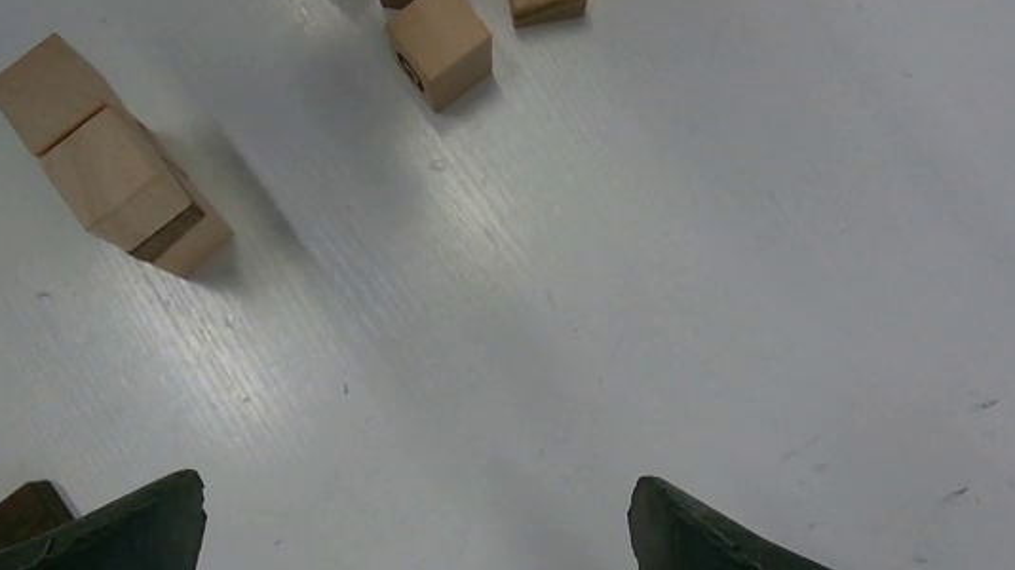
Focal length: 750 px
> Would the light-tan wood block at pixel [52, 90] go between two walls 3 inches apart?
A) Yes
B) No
A
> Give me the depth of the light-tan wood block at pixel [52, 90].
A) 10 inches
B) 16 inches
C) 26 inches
A
